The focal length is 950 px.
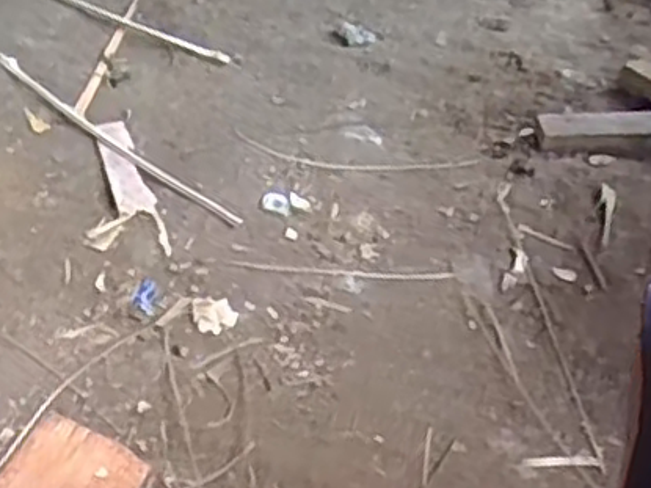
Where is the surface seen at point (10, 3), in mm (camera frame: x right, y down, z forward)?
(-498, -378, 1425)

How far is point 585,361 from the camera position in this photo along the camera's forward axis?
3.539ft

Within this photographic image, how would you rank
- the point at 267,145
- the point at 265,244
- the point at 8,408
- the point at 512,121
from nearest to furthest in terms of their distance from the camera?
the point at 8,408
the point at 265,244
the point at 267,145
the point at 512,121

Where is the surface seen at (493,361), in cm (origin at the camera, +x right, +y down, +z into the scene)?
(17.4, 12.2, 104.8)

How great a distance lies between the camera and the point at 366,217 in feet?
3.891

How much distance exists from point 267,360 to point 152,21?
0.726 m

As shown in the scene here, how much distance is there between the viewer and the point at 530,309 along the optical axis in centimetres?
112.6

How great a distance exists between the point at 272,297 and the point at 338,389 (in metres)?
0.133

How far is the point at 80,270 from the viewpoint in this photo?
1052 millimetres

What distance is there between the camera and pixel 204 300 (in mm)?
1027

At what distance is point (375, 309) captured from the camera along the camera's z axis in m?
1.071

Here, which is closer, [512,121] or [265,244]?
[265,244]

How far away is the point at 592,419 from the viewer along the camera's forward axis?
101.3 centimetres

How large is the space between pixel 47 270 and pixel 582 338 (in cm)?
60.1

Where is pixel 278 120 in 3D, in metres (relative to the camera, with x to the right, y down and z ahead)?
(-0.065, -0.171, 1.305)

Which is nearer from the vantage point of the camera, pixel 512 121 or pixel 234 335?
pixel 234 335

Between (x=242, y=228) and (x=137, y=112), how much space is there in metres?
0.282

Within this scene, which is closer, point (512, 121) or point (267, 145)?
point (267, 145)

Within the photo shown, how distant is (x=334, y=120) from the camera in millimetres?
1340

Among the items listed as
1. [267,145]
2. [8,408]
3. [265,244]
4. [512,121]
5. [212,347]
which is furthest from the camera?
[512,121]

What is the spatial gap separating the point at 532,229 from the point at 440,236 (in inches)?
4.99

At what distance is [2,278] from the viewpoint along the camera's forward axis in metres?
1.039

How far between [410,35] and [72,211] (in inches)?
27.60
